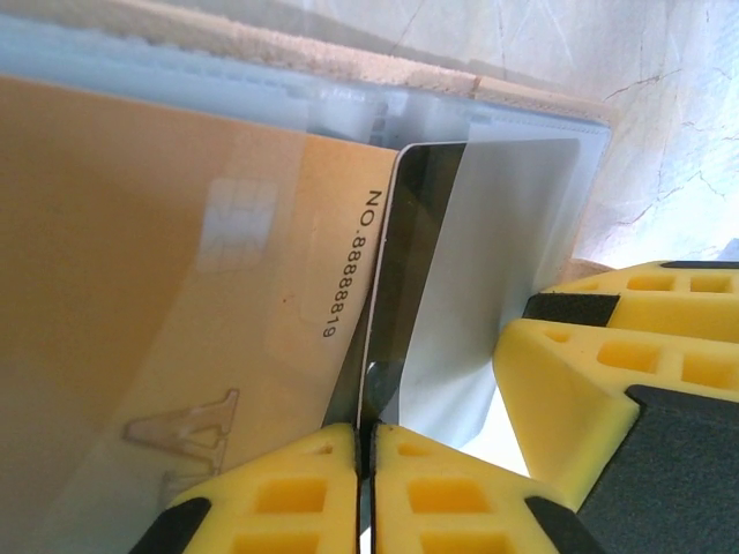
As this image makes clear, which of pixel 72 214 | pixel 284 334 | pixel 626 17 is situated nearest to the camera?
pixel 72 214

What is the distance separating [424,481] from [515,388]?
0.140 ft

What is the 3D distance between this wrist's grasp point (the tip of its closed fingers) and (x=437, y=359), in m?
0.024

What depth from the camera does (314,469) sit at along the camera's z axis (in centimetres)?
7.0

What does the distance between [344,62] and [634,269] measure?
0.326 feet

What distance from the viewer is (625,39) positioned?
0.325 ft

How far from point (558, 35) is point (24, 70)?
8.4 cm

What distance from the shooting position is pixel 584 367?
0.082 m

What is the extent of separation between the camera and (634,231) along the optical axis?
160 millimetres

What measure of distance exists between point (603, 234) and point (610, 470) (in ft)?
0.292

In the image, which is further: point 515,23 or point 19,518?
point 515,23

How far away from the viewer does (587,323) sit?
111 mm

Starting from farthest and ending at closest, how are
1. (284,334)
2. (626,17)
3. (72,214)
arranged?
(626,17), (284,334), (72,214)

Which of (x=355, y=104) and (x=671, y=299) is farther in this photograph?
(x=671, y=299)

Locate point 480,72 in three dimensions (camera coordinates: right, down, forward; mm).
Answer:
(20, -34, 75)

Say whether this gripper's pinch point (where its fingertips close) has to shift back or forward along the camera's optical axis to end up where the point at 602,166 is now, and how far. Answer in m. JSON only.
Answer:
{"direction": "forward", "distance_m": 0.027}

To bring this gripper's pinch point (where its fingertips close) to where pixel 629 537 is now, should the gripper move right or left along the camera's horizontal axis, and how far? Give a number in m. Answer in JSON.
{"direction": "right", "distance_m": 0.045}

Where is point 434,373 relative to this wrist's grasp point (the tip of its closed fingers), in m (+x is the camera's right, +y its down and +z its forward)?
(0.015, -0.015, 0.004)

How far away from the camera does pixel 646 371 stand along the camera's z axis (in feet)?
0.280

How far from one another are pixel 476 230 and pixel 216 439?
57 millimetres

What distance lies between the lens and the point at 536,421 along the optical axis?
9.4cm

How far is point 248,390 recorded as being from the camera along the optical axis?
0.209 ft

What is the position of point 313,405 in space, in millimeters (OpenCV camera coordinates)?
(-8, 21, 75)

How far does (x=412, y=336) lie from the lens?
8.5 centimetres

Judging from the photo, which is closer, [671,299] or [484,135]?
[484,135]

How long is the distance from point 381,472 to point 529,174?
2.51 inches

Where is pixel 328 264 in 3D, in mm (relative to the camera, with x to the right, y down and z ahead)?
(-5, -2, 63)
